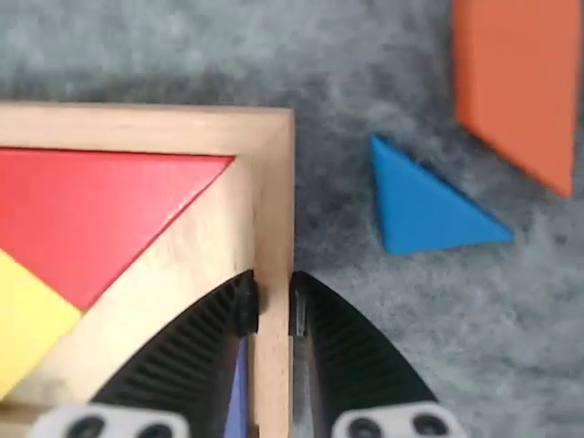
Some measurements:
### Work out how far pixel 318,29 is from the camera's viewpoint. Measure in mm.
It's 102 millimetres away.

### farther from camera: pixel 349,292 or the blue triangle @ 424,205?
It would be pixel 349,292.

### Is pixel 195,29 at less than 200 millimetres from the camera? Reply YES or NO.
YES.

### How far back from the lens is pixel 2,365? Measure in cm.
That's 13.6 centimetres.

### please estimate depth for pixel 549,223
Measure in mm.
Its depth is about 118 millimetres.

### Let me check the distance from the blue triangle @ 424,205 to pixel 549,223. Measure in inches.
About 1.6 inches.

